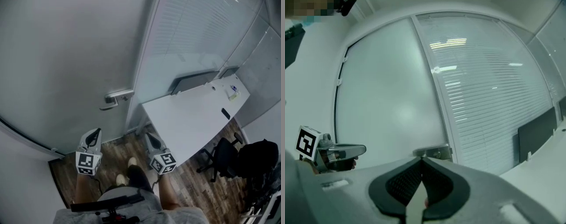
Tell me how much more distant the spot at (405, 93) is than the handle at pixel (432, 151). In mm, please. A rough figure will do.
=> about 134 millimeters
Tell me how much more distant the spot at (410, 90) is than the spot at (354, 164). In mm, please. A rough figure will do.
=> about 295 millimeters
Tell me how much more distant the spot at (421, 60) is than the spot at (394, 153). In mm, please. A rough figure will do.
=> about 82 millimeters
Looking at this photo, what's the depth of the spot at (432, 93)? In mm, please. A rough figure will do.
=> about 457 millimeters
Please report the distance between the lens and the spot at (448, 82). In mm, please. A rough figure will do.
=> about 448 millimeters
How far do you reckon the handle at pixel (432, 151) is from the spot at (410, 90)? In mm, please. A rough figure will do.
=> about 349 millimeters
